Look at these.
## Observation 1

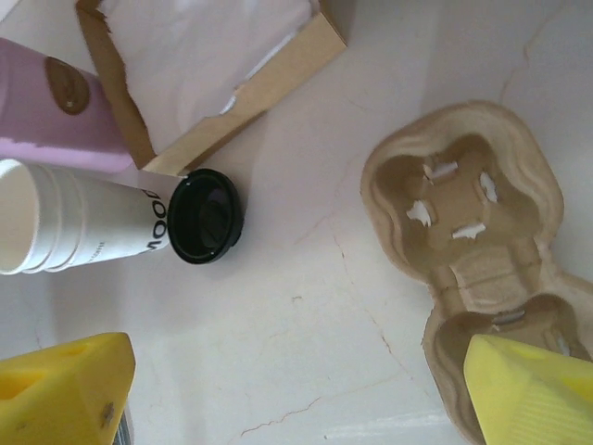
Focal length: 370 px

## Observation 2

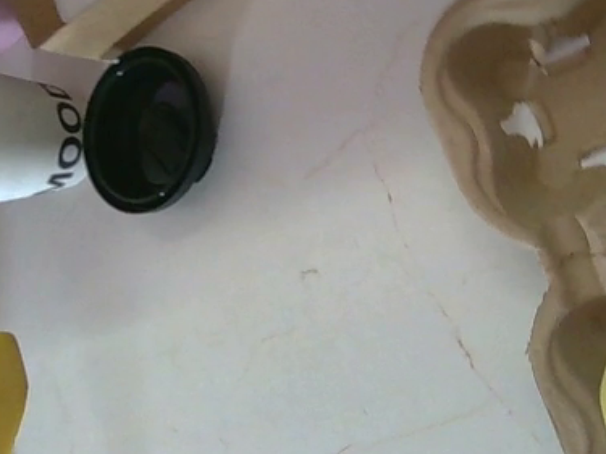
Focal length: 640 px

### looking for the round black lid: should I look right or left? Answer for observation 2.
left

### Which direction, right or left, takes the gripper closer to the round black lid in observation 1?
left

